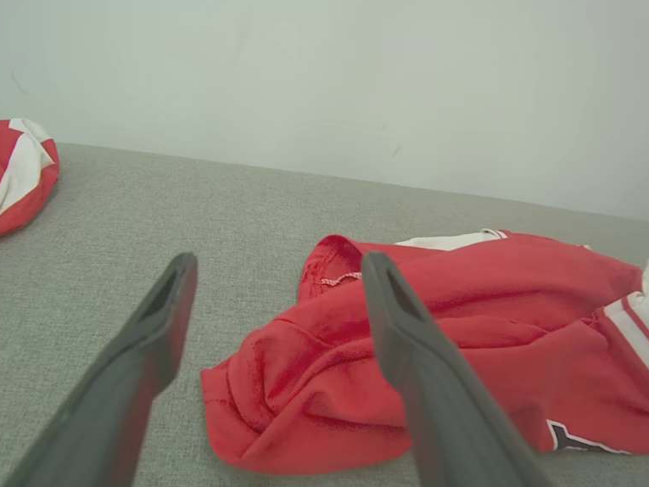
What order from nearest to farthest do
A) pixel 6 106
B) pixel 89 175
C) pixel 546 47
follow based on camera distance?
1. pixel 89 175
2. pixel 6 106
3. pixel 546 47

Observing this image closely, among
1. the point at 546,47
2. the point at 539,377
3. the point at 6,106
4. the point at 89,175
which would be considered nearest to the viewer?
the point at 539,377

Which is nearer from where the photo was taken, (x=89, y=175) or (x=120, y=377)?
(x=120, y=377)

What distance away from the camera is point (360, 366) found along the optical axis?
202 millimetres

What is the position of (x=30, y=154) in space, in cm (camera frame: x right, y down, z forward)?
(-24.2, -7.4, 31.0)

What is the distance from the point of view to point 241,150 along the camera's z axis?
0.651m

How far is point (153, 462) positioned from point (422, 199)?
389mm

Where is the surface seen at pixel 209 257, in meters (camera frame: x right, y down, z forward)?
(-0.084, 0.010, 0.294)

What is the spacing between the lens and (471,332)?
219mm

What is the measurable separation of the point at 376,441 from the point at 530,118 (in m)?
0.664

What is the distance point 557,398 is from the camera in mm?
233

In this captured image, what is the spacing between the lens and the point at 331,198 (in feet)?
1.407

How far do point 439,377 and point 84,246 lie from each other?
280 millimetres

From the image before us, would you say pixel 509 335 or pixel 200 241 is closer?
pixel 509 335

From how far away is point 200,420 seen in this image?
197 millimetres

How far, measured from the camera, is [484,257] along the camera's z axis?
28.8 cm

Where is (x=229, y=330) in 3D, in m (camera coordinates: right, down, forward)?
(-0.058, 0.053, 0.243)

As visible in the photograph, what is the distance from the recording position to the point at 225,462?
18.5cm

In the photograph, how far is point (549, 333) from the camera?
25.7cm

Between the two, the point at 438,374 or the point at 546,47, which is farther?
the point at 546,47

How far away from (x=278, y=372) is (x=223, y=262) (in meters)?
0.121

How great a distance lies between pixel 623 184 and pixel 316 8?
62.6cm

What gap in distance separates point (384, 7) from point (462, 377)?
2.055ft
